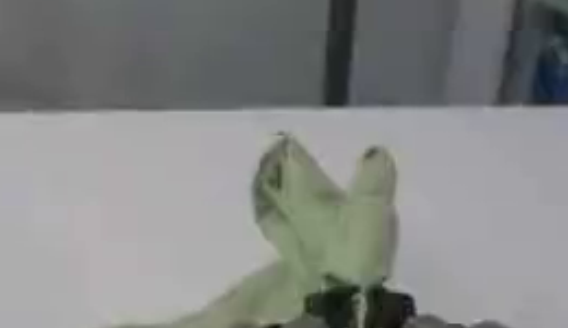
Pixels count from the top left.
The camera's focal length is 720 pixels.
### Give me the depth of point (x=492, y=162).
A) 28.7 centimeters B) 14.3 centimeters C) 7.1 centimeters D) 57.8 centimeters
D)

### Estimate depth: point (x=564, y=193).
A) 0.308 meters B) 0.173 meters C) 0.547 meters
C)

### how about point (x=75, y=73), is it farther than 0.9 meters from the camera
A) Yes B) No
A)

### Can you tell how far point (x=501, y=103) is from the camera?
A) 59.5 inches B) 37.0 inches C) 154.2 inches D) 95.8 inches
A)

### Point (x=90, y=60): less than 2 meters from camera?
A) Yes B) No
A)

